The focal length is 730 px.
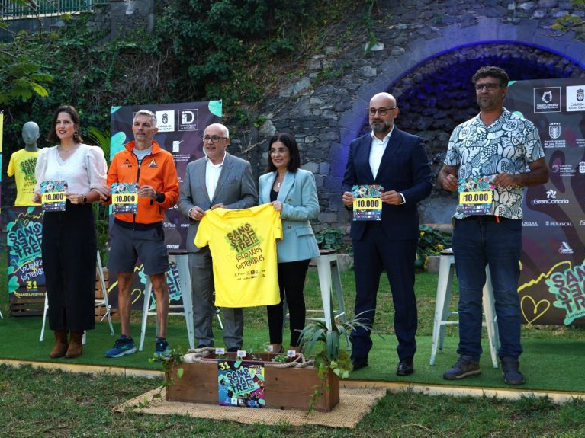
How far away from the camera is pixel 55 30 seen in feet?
43.9

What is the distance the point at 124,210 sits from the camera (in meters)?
5.10

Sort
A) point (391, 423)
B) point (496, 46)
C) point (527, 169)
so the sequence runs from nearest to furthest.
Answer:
1. point (391, 423)
2. point (527, 169)
3. point (496, 46)

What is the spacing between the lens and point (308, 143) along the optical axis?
12.0 meters

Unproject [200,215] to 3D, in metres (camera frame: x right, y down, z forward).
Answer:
(-0.63, -0.03, 4.95)

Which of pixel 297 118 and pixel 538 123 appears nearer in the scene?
pixel 538 123

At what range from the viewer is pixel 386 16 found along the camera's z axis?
1187cm

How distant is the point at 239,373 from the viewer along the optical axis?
13.5ft

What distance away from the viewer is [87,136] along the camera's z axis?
12.7m

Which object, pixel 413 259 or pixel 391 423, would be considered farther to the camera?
pixel 413 259

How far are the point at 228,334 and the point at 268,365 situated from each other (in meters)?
1.06

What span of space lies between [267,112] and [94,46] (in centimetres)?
355

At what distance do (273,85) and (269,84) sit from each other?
8cm

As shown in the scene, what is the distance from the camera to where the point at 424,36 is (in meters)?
11.7

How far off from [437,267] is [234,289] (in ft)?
21.9

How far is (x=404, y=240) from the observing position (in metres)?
4.69

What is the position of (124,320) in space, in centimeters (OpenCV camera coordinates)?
(-130, 78, 558)

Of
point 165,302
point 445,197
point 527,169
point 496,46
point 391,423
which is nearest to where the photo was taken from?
point 391,423

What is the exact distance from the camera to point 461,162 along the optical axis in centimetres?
467

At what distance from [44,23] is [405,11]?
7003 millimetres

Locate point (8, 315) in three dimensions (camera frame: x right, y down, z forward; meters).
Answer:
(-3.06, 1.04, 7.74)

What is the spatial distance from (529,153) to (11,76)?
4.37 meters
